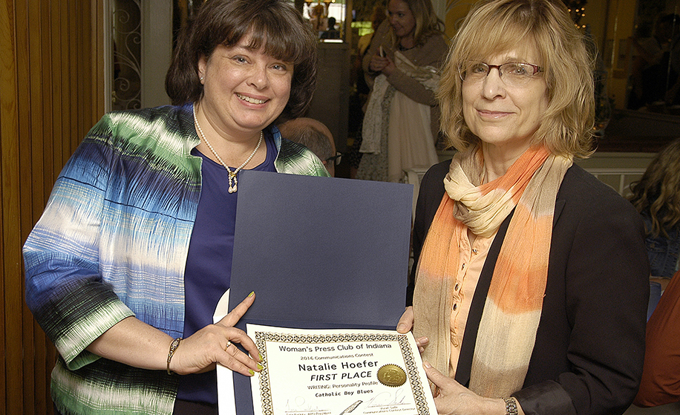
Q: Sanity check: how long is the eyeglasses at (x=504, y=72) really?
A: ~0.13 metres
Q: What's the camera's distance to the eyeglasses at (x=504, y=72)?
A: ~1.36 metres
